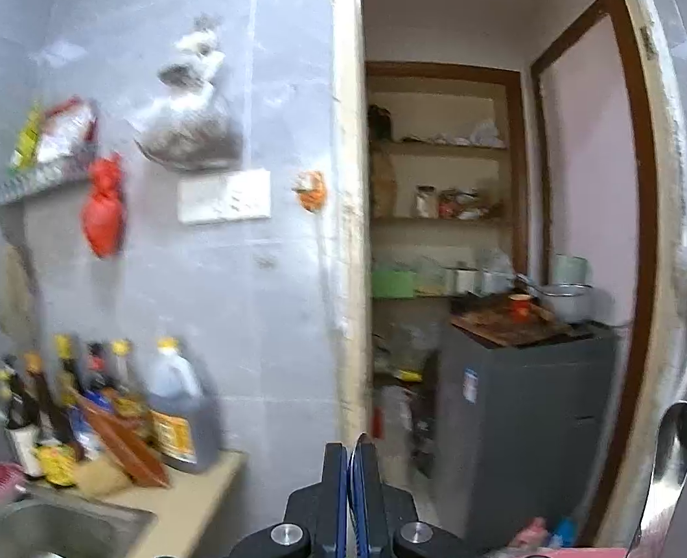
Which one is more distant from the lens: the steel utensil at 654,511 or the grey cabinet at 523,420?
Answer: grey cabinet
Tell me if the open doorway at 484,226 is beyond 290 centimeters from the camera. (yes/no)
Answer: no
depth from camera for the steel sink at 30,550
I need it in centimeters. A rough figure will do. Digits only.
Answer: 45
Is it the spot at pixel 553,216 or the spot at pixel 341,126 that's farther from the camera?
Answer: spot at pixel 553,216
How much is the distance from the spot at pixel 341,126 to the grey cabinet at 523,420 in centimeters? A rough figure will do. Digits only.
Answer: 96
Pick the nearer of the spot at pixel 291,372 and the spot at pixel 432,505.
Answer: spot at pixel 291,372
